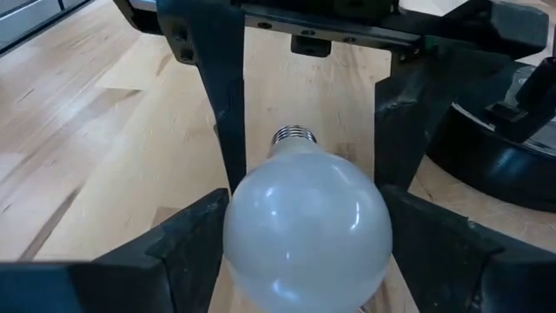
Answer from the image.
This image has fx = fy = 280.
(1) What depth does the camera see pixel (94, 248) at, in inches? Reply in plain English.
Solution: Pixel (94, 248) is at a depth of 4.8 in.
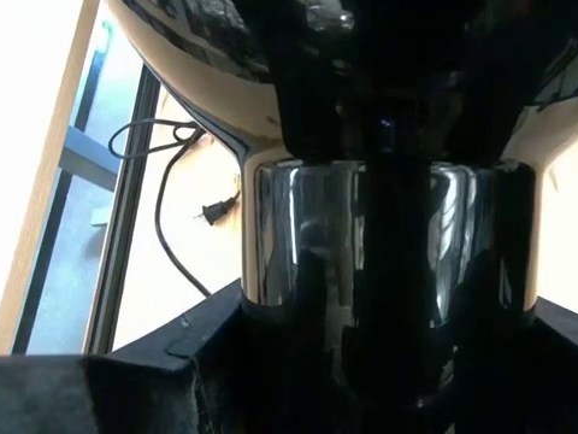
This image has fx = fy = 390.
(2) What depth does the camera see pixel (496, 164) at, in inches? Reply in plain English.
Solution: Pixel (496, 164) is at a depth of 2.4 in.
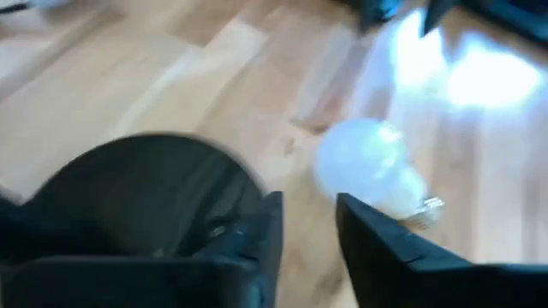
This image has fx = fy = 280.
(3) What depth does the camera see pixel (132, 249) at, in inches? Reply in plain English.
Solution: Pixel (132, 249) is at a depth of 5.7 in.
